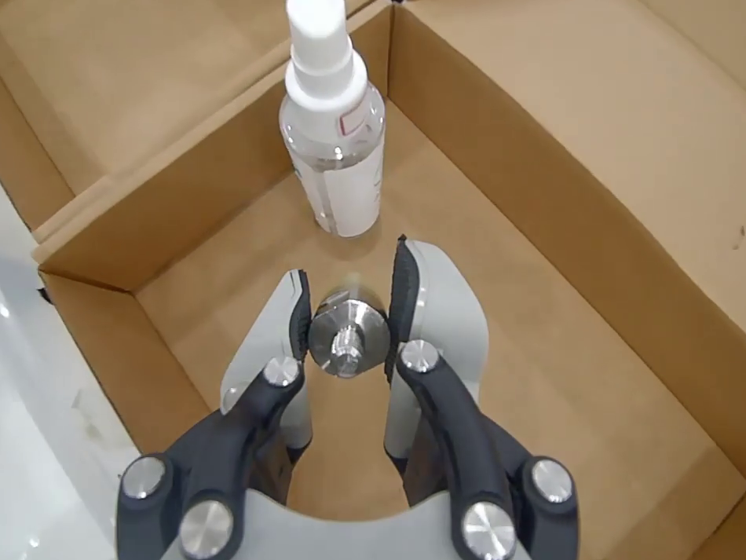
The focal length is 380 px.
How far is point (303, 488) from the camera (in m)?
0.20
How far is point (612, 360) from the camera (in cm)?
20.5
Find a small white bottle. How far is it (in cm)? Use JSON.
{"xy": [333, 110], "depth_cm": 11.9}
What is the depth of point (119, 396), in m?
0.15
